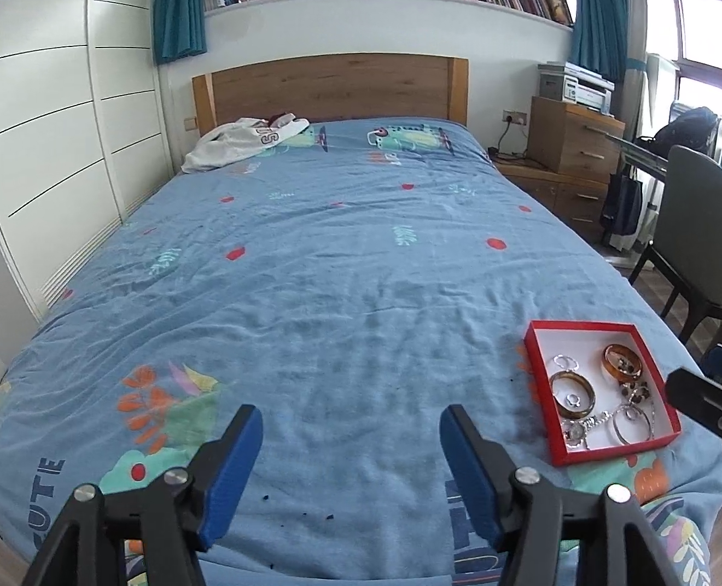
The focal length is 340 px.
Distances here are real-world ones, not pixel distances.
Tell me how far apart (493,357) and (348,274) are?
278mm

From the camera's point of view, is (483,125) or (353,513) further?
(483,125)

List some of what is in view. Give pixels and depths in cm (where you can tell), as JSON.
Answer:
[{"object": "amber bangle", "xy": [623, 362]}, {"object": "wooden headboard", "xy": [330, 87], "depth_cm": 161.1}, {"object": "bed", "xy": [330, 292], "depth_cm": 53.6}, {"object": "white wardrobe", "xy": [45, 134]}, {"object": "red-rimmed white box", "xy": [543, 391], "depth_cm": 35.6}, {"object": "brown bangle", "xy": [573, 388]}]

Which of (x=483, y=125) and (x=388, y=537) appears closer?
(x=388, y=537)

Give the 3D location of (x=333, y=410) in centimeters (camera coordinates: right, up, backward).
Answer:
(-3.1, -13.5, -37.1)

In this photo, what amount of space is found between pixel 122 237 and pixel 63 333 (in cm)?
43.0

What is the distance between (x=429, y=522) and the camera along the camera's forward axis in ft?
0.857

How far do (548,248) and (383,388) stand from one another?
539 mm

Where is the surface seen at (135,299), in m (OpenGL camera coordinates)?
(-0.438, -0.005, -0.548)

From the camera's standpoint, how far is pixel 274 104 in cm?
164.4

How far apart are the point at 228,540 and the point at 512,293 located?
1.790 feet

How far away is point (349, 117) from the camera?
1710 millimetres

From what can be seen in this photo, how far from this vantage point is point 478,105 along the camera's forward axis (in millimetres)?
1717

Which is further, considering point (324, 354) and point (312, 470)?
point (324, 354)

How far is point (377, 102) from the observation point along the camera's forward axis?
1668mm

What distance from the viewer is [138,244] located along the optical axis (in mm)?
758

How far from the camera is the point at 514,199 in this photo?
96.6 cm

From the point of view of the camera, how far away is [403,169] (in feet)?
3.743
